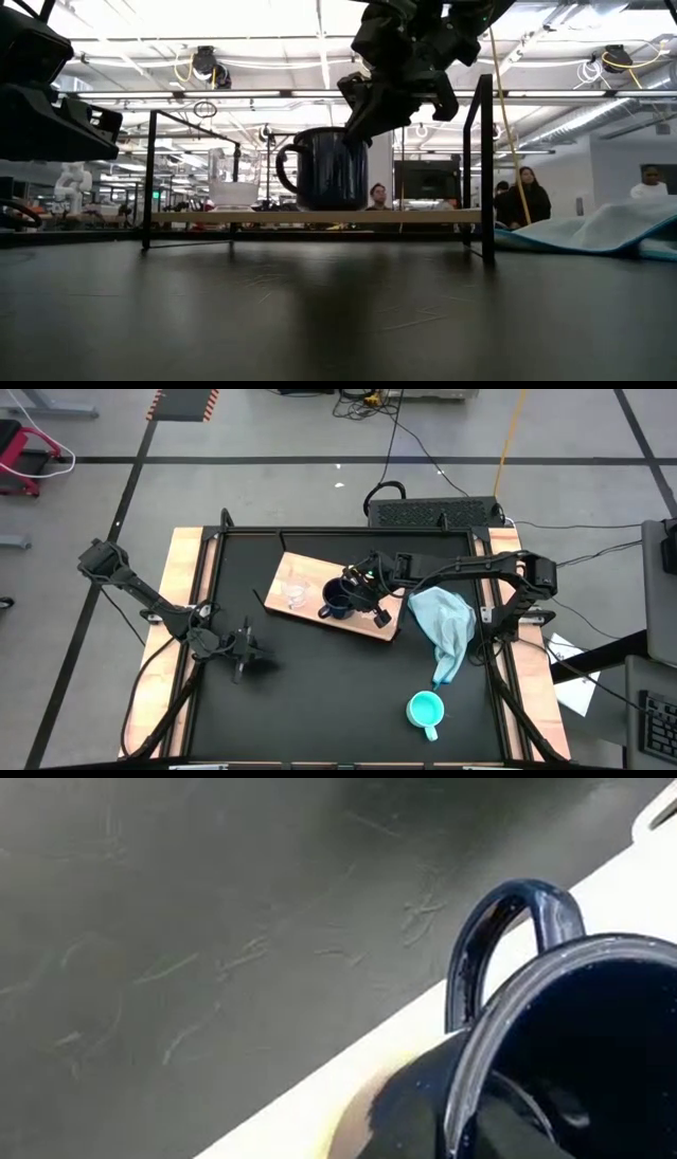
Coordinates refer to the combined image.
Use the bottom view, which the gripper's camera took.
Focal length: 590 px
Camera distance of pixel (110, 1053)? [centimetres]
23 centimetres or so.
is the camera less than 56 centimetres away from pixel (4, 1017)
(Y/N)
Y
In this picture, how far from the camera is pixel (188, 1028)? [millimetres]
Pixel (188, 1028) sits about 237 millimetres away.
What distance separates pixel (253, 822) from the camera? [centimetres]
Somewhere near 28 centimetres.
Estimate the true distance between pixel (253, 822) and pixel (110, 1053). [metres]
Straight line: 0.12 metres.
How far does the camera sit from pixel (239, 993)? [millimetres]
It's about 248 millimetres away.
